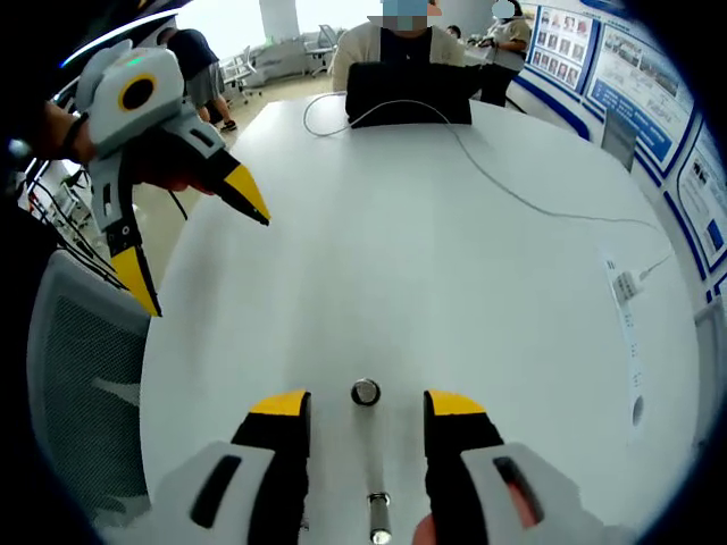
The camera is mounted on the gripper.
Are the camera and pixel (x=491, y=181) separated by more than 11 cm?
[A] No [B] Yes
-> [B] Yes
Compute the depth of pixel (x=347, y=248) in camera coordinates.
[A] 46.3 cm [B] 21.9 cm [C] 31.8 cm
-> [B] 21.9 cm
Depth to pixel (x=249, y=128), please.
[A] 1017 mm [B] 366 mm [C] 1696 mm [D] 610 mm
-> [B] 366 mm
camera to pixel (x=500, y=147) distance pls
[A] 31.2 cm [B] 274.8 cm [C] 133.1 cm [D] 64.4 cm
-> [A] 31.2 cm
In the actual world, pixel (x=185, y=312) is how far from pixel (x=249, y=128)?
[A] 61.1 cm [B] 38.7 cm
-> [B] 38.7 cm
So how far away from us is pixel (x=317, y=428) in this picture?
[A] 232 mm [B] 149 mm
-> [B] 149 mm
